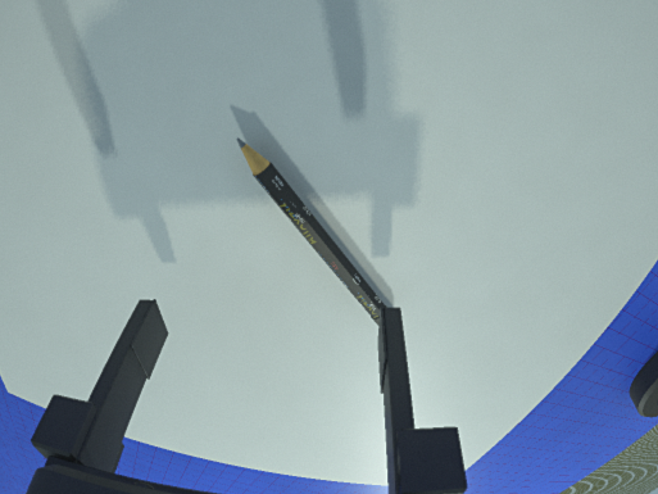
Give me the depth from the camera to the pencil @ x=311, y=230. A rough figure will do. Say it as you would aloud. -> Sixteen centimetres
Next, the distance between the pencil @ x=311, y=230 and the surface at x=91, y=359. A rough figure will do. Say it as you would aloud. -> Seventeen centimetres
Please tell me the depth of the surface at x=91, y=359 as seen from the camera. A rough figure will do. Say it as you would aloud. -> Twenty-two centimetres
